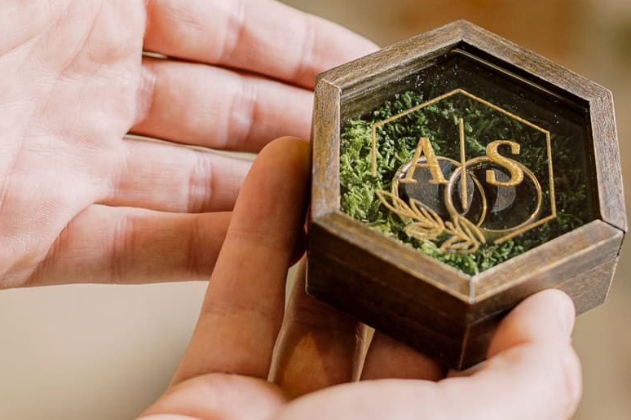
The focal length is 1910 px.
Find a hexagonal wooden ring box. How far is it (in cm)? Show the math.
Position in the image: (459, 187)
Opposite edges: (307, 267), (613, 115)
Size in pixels = sqrt((613 - 307)^2 + (267 - 115)^2) = 342 px
Physical size: about 8.6 cm
Depth = focal length * physical size / size in pixels = 1910 * 8.6 / 342 = 48.0 cm
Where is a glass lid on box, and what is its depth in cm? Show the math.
Position in the image: (466, 161)
Opposite edges: (340, 144), (592, 176)
Size in pixels = sqrt((592 - 340)^2 + (176 - 144)^2) = 254 px
Physical size: about 6.5 cm
Depth = focal length * physical size / size in pixels = 1910 * 6.5 / 254 = 48.9 cm
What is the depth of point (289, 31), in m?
0.552
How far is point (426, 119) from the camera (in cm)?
49.7
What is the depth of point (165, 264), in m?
0.527
